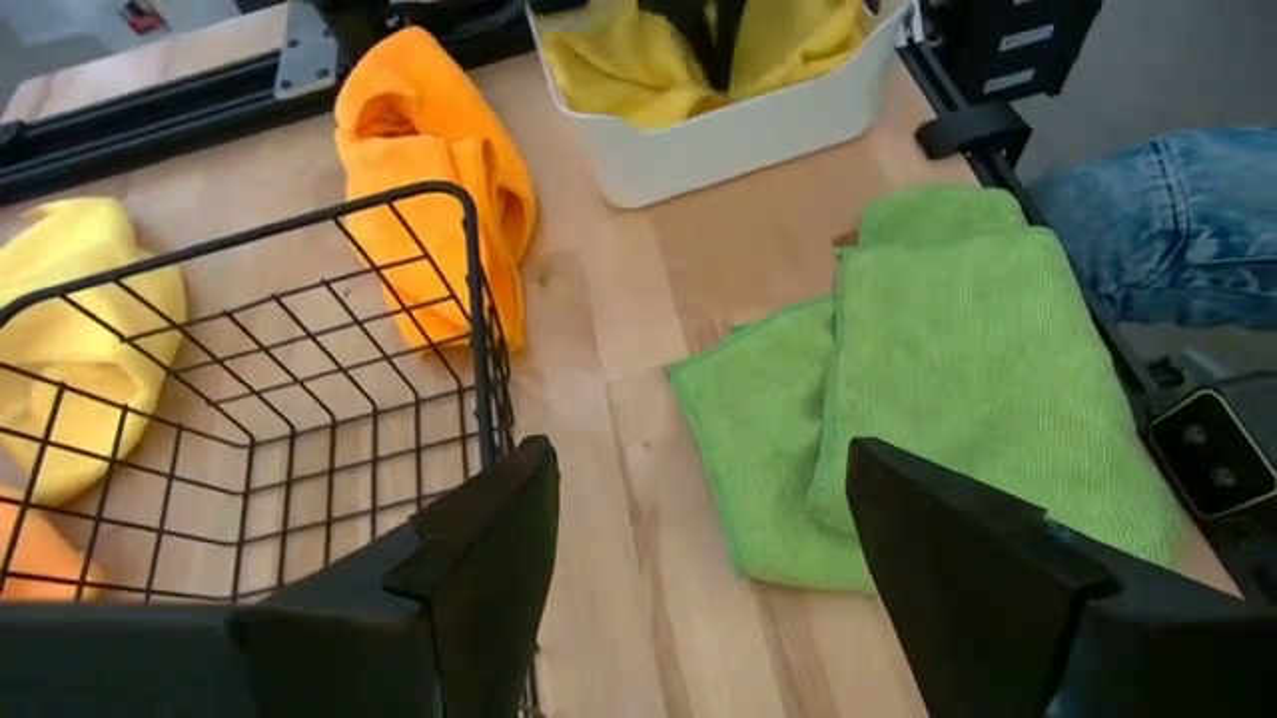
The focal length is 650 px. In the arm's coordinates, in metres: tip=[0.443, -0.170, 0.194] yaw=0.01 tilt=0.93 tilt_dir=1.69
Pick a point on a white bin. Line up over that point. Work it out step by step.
White bin: at (739, 120)
Going straight down, the gripper lands at: (740, 657)
Offset right in the picture ≈ 0.024 m
Offset up in the picture ≈ 0.267 m
Picture right, in the arm's axes = (cos(yaw), sin(yaw)) = (cos(0.01), sin(0.01)) = (1.000, 0.010)
Picture up, in the arm's axes = (-sin(yaw), cos(yaw)) = (-0.010, 1.000)
Move = offset right × picture right + offset up × picture up = 0.024 × (1.000, 0.010) + 0.267 × (-0.010, 1.000) = (0.021, 0.267) m
Target = tip + move = (0.443, -0.170) + (0.021, 0.267) = (0.464, 0.097) m
Length of the move = √(0.021² + 0.267²) = 0.268 m
Lined up to begin with (within 0.02 m)? 0.268 ≥ 0.02, so no
